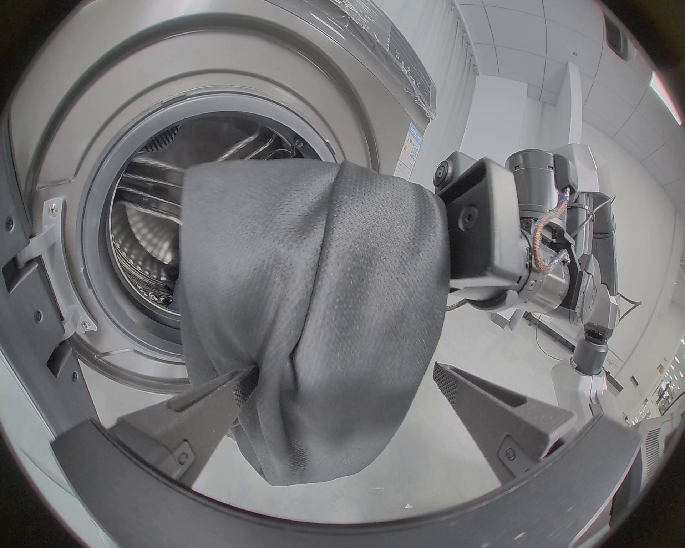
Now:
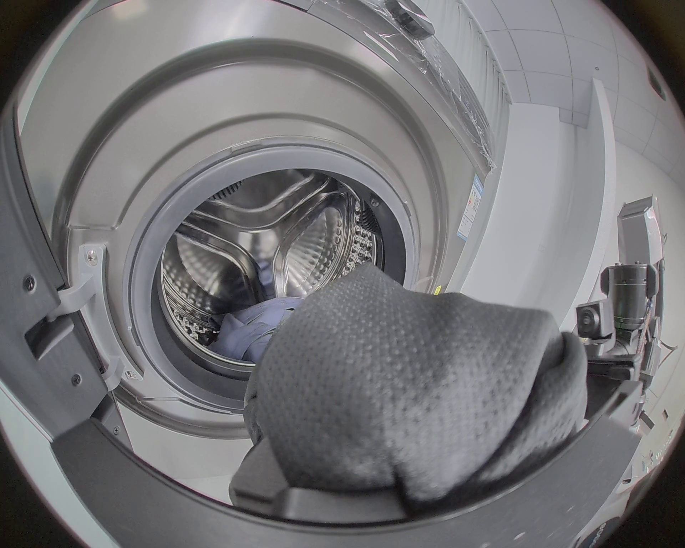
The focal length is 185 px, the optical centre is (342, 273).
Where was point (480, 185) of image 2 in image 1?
[418, 134]
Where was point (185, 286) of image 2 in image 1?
[139, 259]
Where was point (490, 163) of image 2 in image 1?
[428, 114]
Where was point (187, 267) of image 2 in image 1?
[139, 239]
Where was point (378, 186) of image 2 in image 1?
[298, 126]
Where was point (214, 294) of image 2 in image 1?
[167, 263]
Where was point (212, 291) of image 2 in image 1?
[166, 261]
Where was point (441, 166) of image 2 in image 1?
[367, 110]
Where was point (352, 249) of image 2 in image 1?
hidden
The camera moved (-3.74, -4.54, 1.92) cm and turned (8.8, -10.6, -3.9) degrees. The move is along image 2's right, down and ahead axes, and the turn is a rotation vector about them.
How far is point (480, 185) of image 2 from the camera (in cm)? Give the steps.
In image 1: (418, 134)
Lens distortion: too large to triangulate
Depth ~ 26.2 cm
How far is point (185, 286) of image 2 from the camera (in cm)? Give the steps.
In image 1: (139, 259)
Lens distortion: too large to triangulate
Depth ~ 35.2 cm
